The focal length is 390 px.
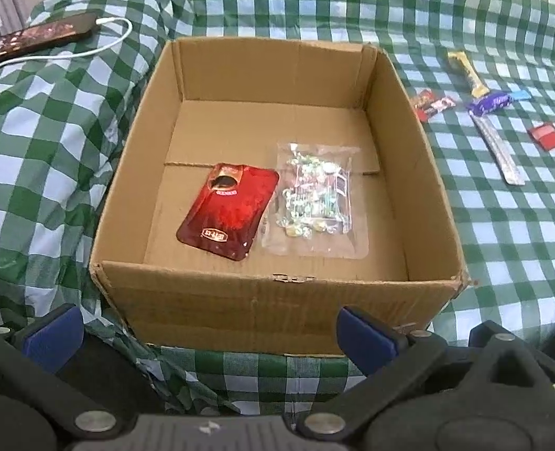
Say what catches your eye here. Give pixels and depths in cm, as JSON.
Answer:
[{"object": "phone", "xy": [40, 39], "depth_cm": 36.4}, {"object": "red pouch", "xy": [229, 209], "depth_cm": 38.9}, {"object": "open cardboard box", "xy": [275, 298], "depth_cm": 26.6}]

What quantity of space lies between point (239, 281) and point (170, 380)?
0.540 ft

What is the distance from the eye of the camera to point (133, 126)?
331 mm

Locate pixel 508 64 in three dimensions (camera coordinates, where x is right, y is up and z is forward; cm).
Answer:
(51.4, 33.1, 68.0)

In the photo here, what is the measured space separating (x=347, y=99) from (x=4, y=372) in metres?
0.52

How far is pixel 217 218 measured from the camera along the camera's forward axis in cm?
38.4

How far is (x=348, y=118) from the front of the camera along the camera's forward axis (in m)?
0.51

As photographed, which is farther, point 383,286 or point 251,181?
point 251,181

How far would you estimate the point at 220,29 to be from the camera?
67.0 centimetres

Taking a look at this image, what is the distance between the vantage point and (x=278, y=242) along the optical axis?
38.1 cm

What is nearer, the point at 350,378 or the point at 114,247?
the point at 114,247

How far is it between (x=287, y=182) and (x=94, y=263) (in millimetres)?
233

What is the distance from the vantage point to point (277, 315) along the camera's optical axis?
0.29m

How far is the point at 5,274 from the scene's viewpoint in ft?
0.77

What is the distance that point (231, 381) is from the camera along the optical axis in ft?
1.15

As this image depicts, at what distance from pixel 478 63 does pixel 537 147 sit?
236 mm

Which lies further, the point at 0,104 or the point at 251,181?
the point at 251,181

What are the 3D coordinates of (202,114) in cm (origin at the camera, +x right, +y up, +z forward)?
(-9.7, 14.7, 49.4)
